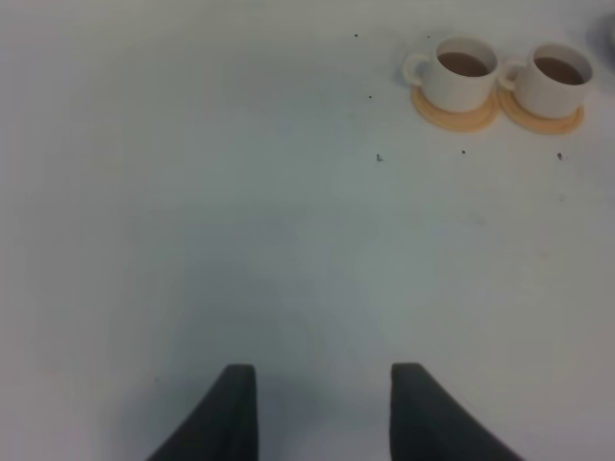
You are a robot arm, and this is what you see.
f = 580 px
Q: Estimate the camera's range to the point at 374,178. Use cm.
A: 42.8 cm
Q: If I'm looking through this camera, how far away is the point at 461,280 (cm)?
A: 38.1 cm
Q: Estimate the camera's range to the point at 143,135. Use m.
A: 0.430 m
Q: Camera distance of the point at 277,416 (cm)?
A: 31.7 cm
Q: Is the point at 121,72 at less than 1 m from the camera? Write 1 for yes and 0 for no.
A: 1
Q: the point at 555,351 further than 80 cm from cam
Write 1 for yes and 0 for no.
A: 0
